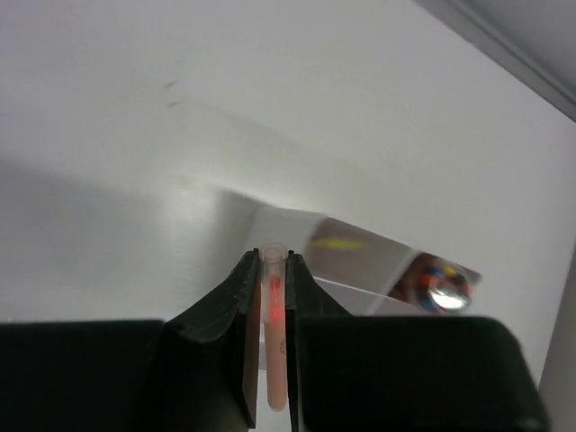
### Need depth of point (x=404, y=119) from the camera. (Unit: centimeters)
44.5 centimeters

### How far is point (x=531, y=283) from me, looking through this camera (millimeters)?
607 millimeters

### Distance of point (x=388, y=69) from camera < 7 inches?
No

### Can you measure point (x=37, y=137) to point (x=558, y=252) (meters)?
0.789 meters

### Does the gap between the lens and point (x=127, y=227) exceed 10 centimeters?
Yes

